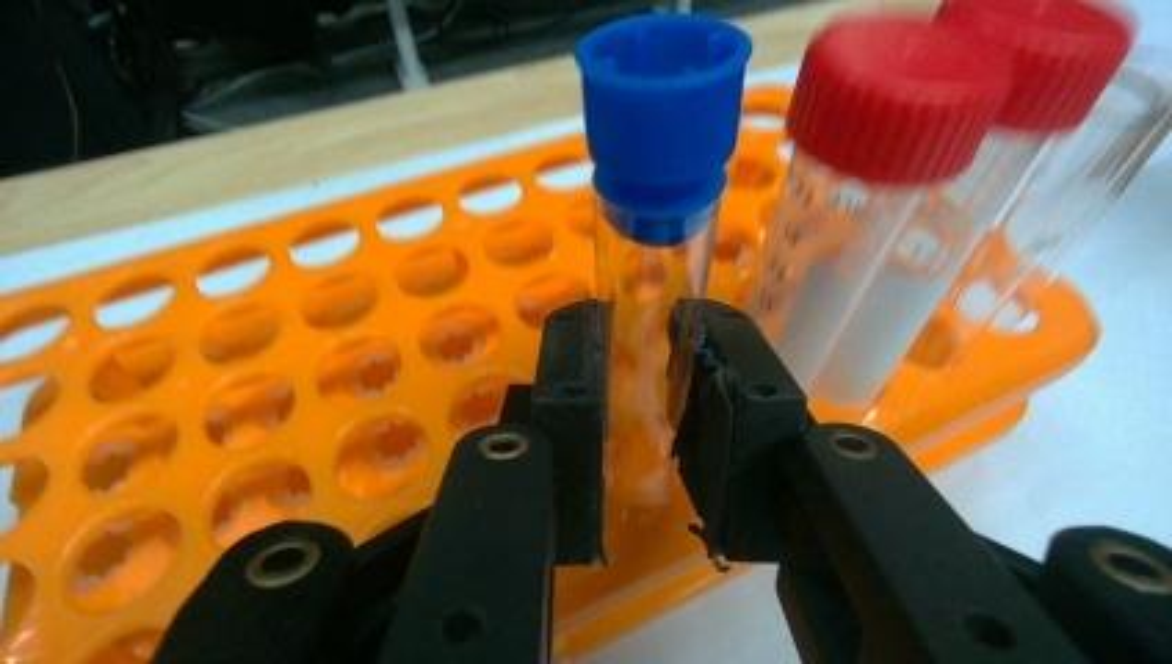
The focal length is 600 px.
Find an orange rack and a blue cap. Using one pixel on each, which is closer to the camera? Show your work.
Orange rack: at (250, 380), depth ≈ 12.8 cm
Blue cap: at (662, 62), depth ≈ 6.0 cm
Depths: 6.0 < 12.8
Closer to the camera: blue cap
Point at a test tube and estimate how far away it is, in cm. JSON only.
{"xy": [872, 236], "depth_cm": 7.2}
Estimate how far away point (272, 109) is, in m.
1.50
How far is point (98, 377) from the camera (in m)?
0.13
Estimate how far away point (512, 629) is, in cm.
4.8
